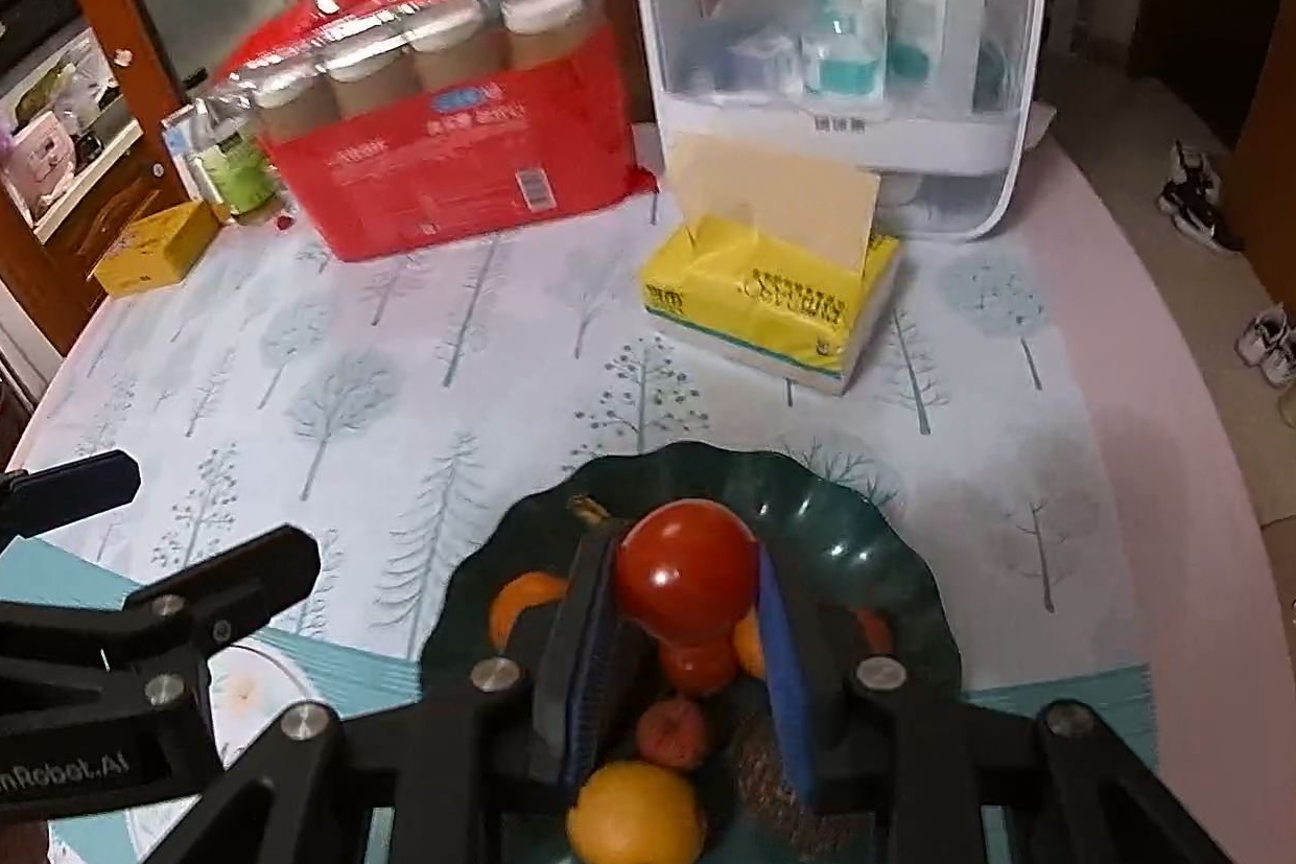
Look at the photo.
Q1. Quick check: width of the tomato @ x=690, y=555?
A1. 0.025 m

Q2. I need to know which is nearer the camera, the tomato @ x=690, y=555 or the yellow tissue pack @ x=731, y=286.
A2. The tomato

